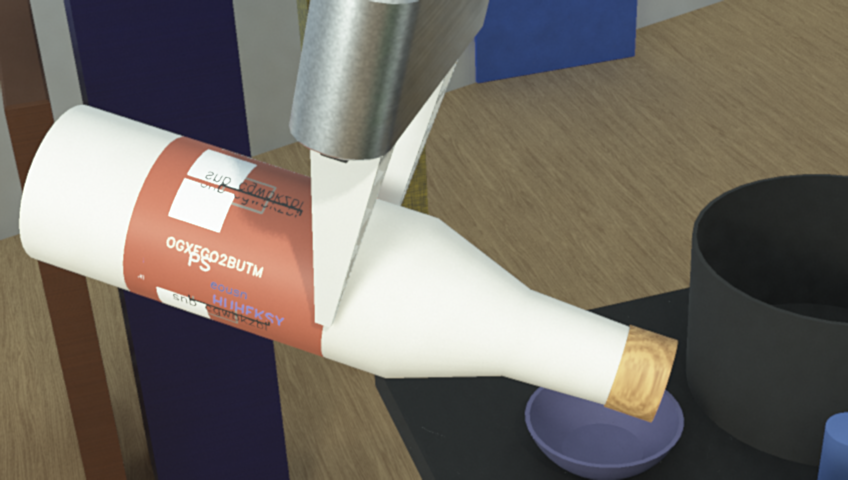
Q: distance camera the bowl seen at (601, 434)
(in cm)
A: about 89 centimetres
Q: Give me the depth of the bottle seen at (262, 267). (in cm)
A: about 44 centimetres
Q: Which one's nearer, the point at (776, 246) or the point at (696, 203)?
A: the point at (776, 246)
Q: How much distance separates the camera from the point at (823, 289) (cm)?
A: about 101 centimetres
Q: I'd like the distance from the camera to the point at (818, 450). (in cm)
A: about 86 centimetres
Q: So how far is the point at (568, 175) from the bottle seen at (262, 267) (cm)?
A: about 282 centimetres
Q: I'd like the distance from the camera to the point at (53, 358). (in cm)
A: about 265 centimetres
